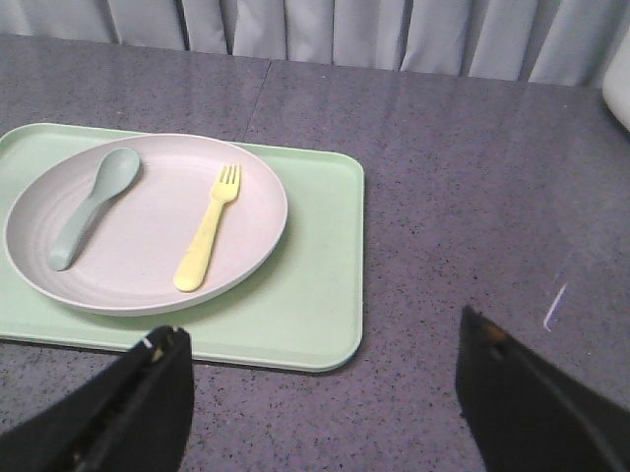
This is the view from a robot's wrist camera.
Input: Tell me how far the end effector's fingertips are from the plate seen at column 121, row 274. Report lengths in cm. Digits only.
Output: 31.5
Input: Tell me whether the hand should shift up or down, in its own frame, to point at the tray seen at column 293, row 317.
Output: down
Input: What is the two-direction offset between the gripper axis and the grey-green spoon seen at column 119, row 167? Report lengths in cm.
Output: 19.0 to the left and 4.2 down
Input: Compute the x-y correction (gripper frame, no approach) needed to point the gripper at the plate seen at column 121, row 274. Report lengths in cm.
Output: 15.7 to the left and 10.4 down
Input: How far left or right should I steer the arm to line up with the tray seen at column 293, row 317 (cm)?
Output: 1.8 to the left
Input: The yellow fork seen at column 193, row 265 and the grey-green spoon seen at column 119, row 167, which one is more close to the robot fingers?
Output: yellow fork
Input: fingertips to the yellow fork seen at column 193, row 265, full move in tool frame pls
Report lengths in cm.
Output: 10.2 to the left, 10.0 down and 26.1 forward
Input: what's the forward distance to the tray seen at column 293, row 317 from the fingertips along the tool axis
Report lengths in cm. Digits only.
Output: 22.2
